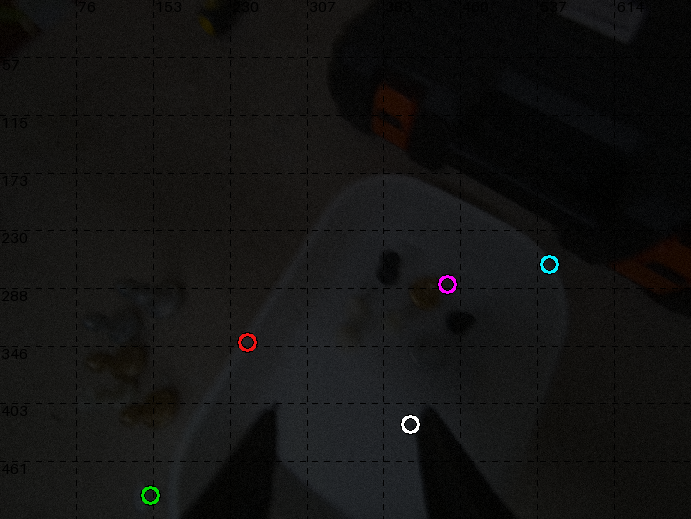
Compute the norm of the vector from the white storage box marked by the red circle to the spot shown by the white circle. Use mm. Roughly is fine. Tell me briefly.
Close to 133 mm.
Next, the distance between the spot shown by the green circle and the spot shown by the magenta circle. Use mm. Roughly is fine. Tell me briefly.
About 270 mm.
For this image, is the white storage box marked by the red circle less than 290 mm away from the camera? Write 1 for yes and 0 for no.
1
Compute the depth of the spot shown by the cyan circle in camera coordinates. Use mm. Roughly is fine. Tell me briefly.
184 mm, roughly.
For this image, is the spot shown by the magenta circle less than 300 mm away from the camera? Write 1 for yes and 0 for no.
1
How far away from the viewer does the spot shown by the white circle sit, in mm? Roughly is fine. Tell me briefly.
Around 217 mm.
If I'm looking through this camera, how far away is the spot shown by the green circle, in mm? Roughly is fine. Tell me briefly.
About 213 mm from the camera.
